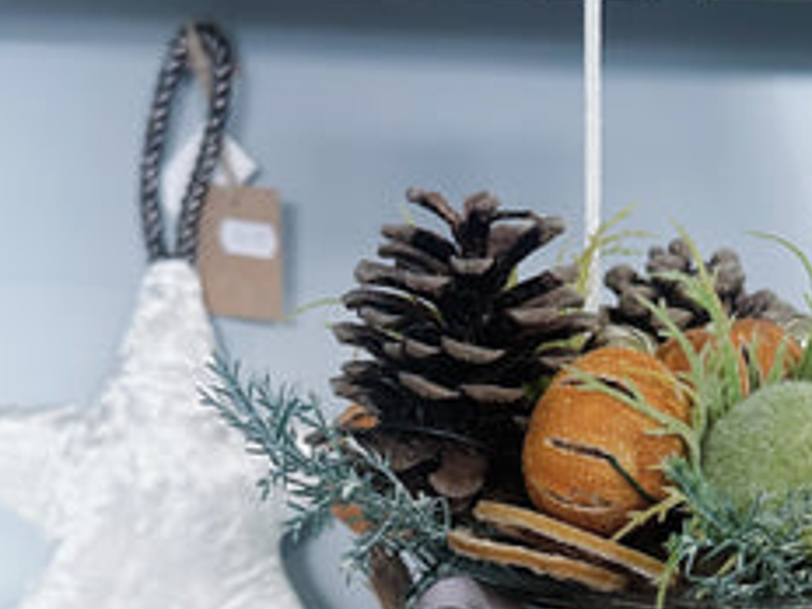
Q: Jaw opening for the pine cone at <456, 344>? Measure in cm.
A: 8.4 centimeters.
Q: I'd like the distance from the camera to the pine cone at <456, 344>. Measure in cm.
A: 64.2 centimeters.
